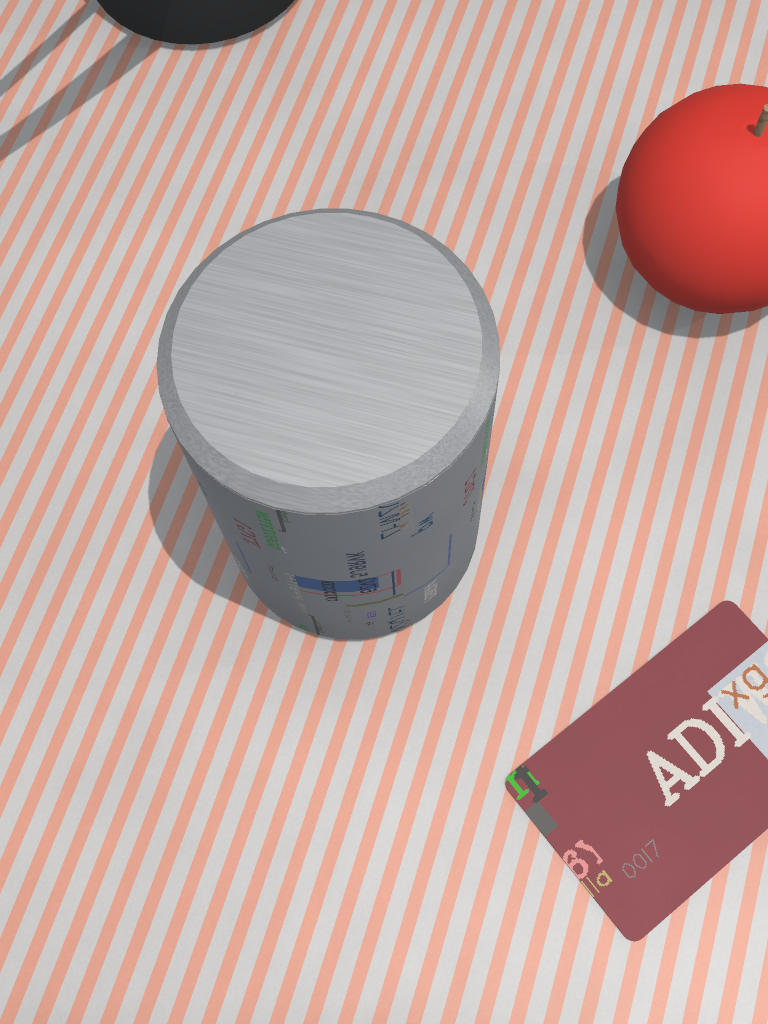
Prompt: Estimate the camera's range to the can @ (336, 413). A rough figure will do. Tell me briefly.
Response: The camera is 235 millimeters from the can @ (336, 413).

Prompt: Figure out whether the card @ (660, 774) or the surface at (252, 370) is nearer the camera. Tell me briefly.
Response: The surface at (252, 370) is closer to the camera.

Prompt: How far back from the lens is the surface at (702, 99)? A rough figure will do. Tell me briefly.
Response: I'd say 326 millimeters.

